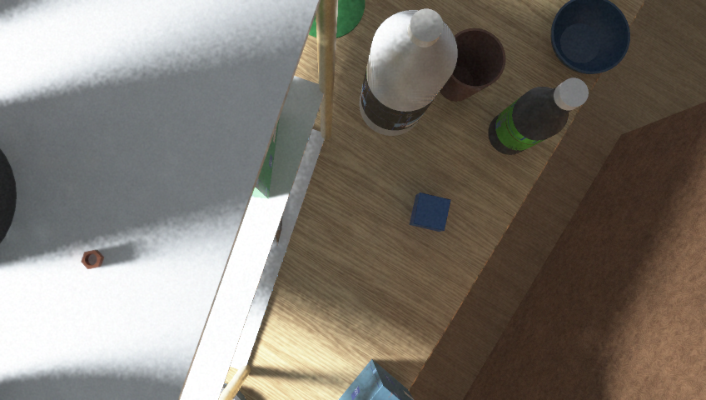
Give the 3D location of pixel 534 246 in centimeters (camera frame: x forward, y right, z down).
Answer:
(149.6, 42.1, 10.7)

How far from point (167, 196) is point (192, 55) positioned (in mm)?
81

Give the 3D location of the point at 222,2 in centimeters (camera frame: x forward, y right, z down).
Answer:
(36.7, -7.4, -11.3)

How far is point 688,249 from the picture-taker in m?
0.936

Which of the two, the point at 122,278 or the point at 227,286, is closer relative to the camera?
the point at 122,278

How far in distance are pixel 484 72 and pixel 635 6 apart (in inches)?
10.23

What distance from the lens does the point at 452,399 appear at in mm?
1461

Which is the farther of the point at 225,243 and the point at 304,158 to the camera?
the point at 304,158

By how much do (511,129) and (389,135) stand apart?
6.74 inches

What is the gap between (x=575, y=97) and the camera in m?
0.657

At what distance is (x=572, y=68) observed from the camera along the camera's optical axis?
2.814 feet

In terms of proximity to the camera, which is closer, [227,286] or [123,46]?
[123,46]

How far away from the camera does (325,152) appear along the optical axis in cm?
87.4

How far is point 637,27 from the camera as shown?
154.8cm

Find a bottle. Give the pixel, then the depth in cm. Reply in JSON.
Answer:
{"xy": [406, 70], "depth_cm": 62.2}

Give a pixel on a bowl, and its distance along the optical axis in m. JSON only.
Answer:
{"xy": [590, 36], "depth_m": 0.899}

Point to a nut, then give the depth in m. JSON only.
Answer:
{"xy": [86, 259], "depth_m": 0.349}

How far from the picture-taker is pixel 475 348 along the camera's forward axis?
1472 millimetres

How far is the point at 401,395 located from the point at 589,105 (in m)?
1.043

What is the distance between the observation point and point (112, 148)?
358 millimetres
